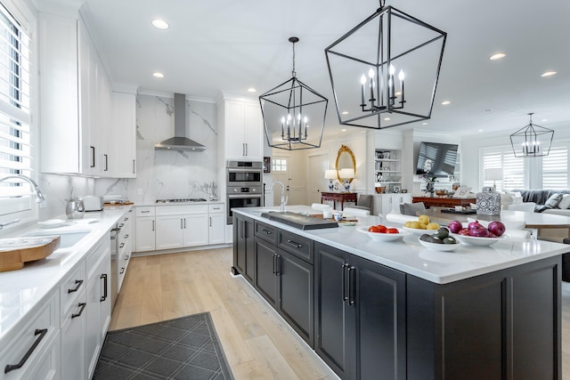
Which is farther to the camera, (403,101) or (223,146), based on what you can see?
(223,146)

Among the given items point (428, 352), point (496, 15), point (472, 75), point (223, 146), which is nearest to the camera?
point (428, 352)

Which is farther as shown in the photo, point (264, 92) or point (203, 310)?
point (264, 92)

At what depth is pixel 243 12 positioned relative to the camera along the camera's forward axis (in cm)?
257

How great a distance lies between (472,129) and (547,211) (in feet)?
9.53

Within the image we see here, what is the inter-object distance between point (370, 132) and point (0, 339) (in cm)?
823

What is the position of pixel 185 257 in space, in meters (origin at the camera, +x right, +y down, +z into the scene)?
(-1.63, 1.11, 4.61)

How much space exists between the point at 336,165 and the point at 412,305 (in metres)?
8.03

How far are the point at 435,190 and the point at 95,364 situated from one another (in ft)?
28.1

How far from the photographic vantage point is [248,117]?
5.17m

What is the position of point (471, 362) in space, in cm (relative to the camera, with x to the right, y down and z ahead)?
(80, 74, 120)

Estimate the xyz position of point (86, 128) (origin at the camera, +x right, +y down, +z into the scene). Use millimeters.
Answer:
(-1896, -588, 2691)

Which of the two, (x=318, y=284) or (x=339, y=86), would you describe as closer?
(x=318, y=284)

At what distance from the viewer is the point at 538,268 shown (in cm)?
143

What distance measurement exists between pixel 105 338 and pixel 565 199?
351 inches

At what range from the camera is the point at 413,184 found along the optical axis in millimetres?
8406

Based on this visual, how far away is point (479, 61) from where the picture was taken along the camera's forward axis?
11.9 feet

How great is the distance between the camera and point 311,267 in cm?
192

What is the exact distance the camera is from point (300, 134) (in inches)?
109

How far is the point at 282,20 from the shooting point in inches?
106

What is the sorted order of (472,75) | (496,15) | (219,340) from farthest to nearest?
(472,75) → (496,15) → (219,340)

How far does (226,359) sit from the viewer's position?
6.48 ft

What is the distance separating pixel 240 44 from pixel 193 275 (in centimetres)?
291
